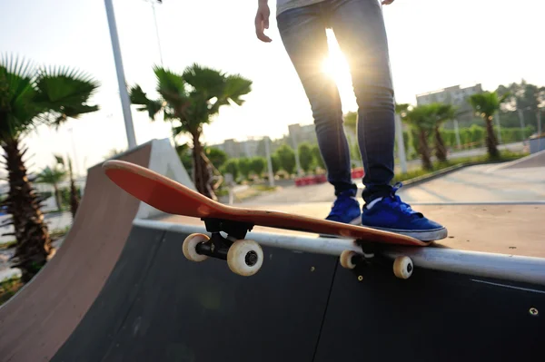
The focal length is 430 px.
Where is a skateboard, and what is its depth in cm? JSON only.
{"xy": [242, 222], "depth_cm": 95.4}
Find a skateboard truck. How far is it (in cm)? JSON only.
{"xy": [226, 246], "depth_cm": 95.1}
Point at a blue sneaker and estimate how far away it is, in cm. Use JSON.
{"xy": [401, 219], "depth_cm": 116.0}
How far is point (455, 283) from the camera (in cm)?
92.3
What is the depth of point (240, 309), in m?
1.28
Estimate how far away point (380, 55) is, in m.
1.26
